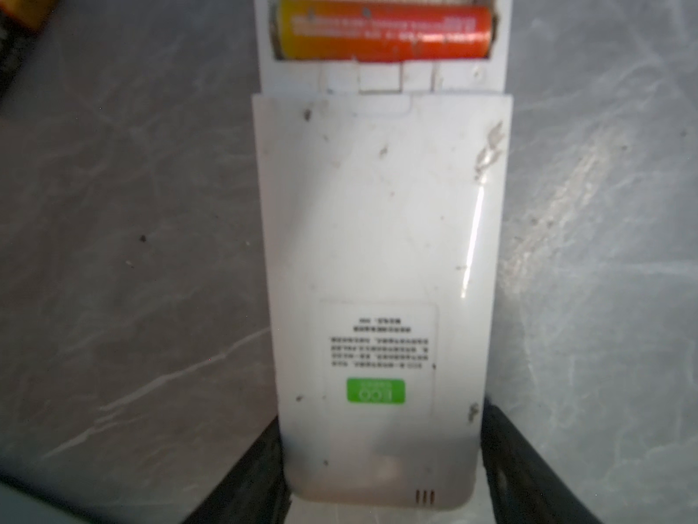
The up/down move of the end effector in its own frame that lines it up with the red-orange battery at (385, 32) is 99 mm up.
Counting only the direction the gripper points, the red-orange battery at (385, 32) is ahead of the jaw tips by 13 mm.
